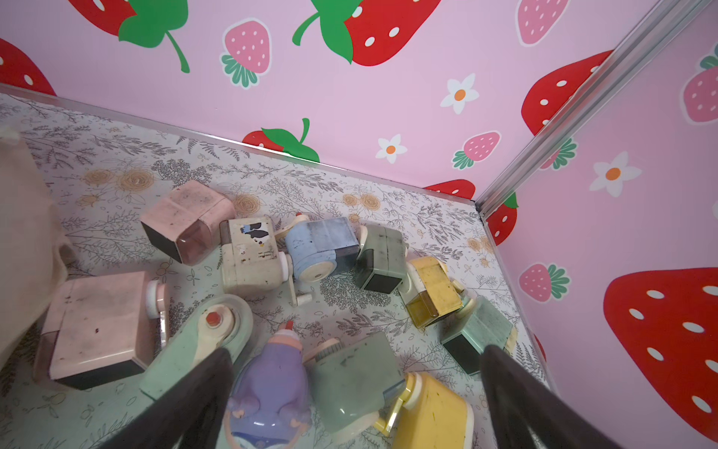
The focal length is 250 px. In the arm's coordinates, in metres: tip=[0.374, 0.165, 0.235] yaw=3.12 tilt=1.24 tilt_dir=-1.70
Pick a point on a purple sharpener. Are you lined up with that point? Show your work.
Purple sharpener: pixel (267, 388)
Where the gripper would land if it went straight down: (299, 421)
Offset right in the picture ≈ -0.029 m
Offset up in the picture ≈ 0.017 m
Picture right, in the arm's axes = (cos(yaw), sin(yaw)) = (cos(3.12), sin(3.12)) = (-1.000, 0.022)
Picture up, in the arm's axes = (-sin(yaw), cos(yaw)) = (-0.022, -1.000)
Move = offset right * picture right + offset up * picture up = -0.029 * (-1.000, 0.022) + 0.017 * (-0.022, -1.000) = (0.029, -0.018) m
Goal = tip + move = (0.374, 0.165) + (0.029, -0.018) = (0.403, 0.147) m
Length of the move = sqrt(0.029^2 + (-0.018)^2) = 0.034 m
Lined up (within 0.02 m)? 0.034 >= 0.02, so no
